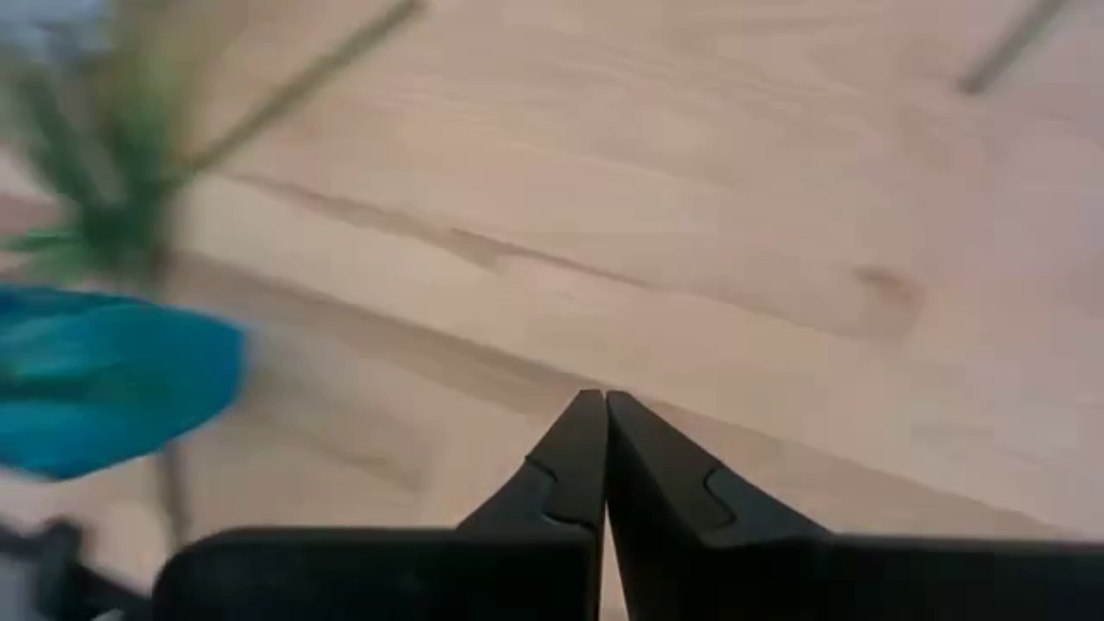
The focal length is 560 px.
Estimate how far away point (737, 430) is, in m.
0.230
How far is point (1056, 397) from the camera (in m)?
0.205
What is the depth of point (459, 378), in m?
0.258
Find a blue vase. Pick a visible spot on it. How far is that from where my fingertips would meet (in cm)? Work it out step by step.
Where the fingertips would meet: at (606, 410), depth ~ 10.9 cm
Blue vase: at (121, 364), depth ~ 21.2 cm
Ahead = object depth - fingertip depth = 21.2 - 10.9 = 10.3 cm
Right of the fingertips ~ -17.6 cm
Down from the fingertips ~ 0.1 cm
Straight-line distance = sqrt(ahead**2 + right**2 + down**2) = sqrt(10.3**2 + (-17.6)**2 + 0.1**2) = 20.4 cm
